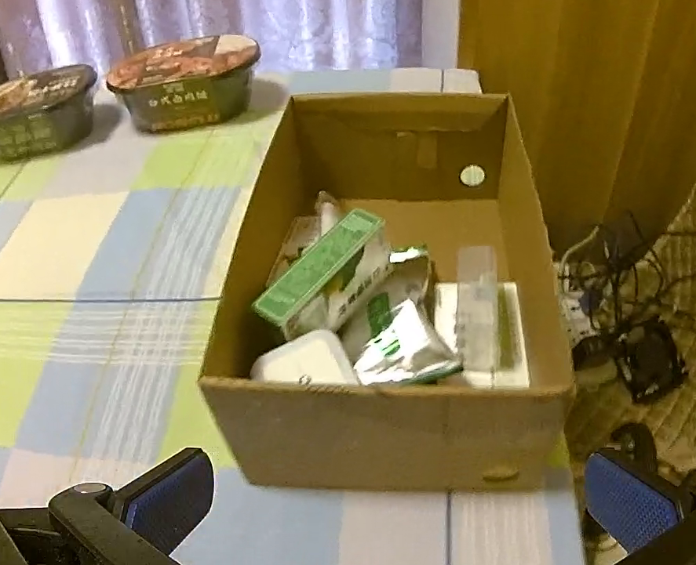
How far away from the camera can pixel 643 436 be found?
441 millimetres

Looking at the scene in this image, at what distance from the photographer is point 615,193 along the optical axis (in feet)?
3.208

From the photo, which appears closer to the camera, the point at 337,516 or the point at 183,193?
the point at 337,516

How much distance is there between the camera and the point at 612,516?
0.107 metres

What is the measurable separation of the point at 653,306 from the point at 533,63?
0.436 metres

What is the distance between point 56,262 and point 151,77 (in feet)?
0.883

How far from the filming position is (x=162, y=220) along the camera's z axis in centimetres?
62.8

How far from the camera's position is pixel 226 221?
2.031 feet

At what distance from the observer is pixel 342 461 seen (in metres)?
0.364

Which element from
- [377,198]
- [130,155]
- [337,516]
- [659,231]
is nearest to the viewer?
[337,516]

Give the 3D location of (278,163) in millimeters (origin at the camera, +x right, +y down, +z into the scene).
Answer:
(-62, -105, 510)

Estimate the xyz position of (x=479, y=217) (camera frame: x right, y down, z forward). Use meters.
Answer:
(0.134, -0.068, 0.594)

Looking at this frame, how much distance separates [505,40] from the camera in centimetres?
79.3

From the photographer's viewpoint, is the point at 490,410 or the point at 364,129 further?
the point at 364,129

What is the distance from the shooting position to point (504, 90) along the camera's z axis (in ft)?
2.801

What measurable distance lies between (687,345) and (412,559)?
27.01 inches

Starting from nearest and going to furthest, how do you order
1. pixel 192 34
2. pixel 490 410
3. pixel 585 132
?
pixel 490 410 → pixel 585 132 → pixel 192 34

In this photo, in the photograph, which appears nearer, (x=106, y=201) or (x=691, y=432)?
(x=106, y=201)

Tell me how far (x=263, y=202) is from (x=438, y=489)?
0.257 metres

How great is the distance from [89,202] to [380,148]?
0.362 metres

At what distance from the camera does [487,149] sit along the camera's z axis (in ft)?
1.842

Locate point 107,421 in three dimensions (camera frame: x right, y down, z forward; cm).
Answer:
(-20.2, 11.3, 45.2)

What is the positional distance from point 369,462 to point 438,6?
1.031 metres
